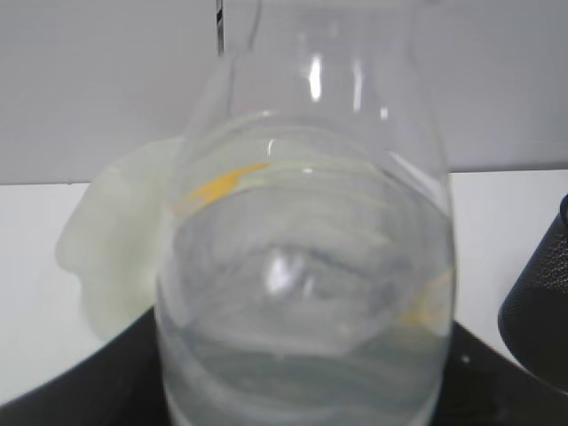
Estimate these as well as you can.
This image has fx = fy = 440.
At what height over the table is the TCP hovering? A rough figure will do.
14 centimeters
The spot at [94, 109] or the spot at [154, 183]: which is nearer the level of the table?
the spot at [154, 183]
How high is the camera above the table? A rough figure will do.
25 centimeters
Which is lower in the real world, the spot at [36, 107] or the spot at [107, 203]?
the spot at [107, 203]
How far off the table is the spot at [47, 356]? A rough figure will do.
0 centimeters
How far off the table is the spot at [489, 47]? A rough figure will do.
12 centimeters
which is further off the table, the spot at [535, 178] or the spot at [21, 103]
the spot at [21, 103]
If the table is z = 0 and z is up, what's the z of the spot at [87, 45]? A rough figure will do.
13 centimeters
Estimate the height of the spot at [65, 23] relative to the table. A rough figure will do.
14 centimeters
